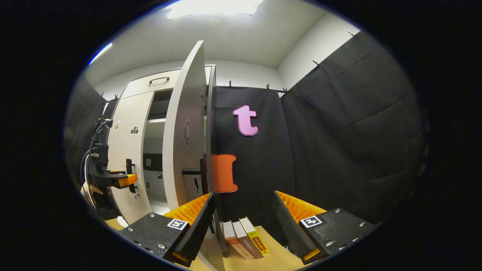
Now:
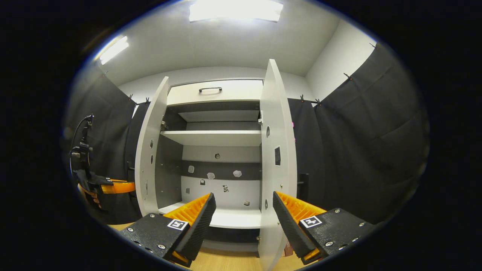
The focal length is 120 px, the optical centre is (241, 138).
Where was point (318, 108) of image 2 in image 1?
[285, 97]
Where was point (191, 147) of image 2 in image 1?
[149, 140]
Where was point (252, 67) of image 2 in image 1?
[221, 59]
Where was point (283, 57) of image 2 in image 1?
[254, 49]
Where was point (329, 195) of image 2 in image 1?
[300, 187]
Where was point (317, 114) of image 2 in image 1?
[284, 104]
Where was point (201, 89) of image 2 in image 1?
[151, 81]
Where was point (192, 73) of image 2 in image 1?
[162, 67]
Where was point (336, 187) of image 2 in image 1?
[306, 179]
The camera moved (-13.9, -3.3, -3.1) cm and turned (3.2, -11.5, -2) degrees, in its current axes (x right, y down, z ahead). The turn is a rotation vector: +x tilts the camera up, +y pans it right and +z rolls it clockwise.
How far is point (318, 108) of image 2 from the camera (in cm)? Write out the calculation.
In image 1: (285, 97)
Lens distortion: too large to triangulate
Depth ~ 112.2 cm
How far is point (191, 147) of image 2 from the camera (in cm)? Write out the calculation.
In image 1: (149, 140)
Lens distortion: too large to triangulate
Depth ~ 76.6 cm
